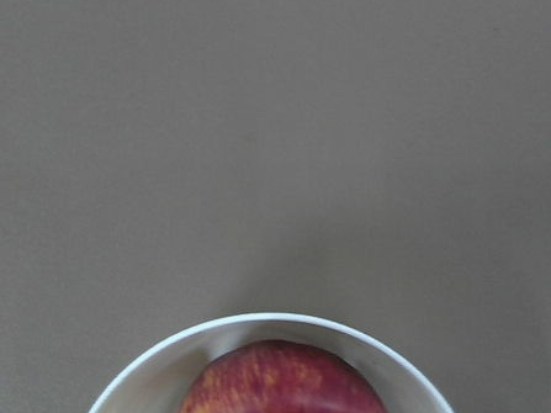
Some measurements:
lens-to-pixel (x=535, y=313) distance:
20.1 cm
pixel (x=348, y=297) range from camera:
20.5 cm
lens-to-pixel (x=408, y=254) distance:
20.4 cm
